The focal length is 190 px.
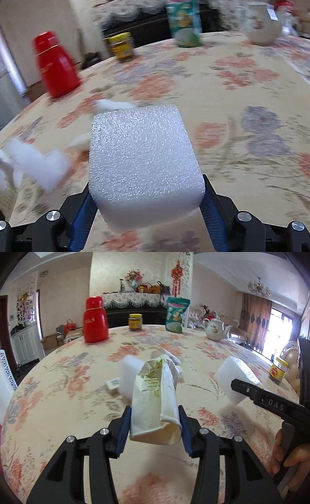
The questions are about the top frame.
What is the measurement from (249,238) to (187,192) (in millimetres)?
39

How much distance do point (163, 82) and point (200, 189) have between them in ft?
1.228

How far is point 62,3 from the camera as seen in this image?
115.39 inches

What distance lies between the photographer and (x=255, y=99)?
29.0 cm

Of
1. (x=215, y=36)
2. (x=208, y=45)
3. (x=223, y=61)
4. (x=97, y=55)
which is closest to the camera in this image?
(x=223, y=61)

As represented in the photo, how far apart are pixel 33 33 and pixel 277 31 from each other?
4.232m

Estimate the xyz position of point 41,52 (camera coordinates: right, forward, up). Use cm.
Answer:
(-38.5, 53.6, 25.4)

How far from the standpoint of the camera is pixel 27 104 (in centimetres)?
295.4

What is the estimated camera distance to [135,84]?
0.481 m

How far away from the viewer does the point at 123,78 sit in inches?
21.56

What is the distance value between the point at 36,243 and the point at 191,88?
0.372m

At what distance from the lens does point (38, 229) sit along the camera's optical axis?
0.057 metres

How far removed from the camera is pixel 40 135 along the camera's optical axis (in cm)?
40.1

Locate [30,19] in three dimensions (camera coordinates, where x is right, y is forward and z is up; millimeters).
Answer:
(-2558, 2877, 2244)

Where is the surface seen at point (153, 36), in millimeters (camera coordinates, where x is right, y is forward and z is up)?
(-13, 2140, 1085)

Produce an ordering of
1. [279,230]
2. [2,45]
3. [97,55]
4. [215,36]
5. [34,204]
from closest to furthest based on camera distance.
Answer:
[279,230] → [34,204] → [215,36] → [97,55] → [2,45]

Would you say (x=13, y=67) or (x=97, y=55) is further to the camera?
(x=13, y=67)

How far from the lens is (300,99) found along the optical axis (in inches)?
10.09

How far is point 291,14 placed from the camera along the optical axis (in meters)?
2.265

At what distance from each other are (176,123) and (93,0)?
2.762 metres

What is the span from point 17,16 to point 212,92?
4.430 m

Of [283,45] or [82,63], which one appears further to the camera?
[82,63]

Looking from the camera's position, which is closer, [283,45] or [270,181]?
[270,181]
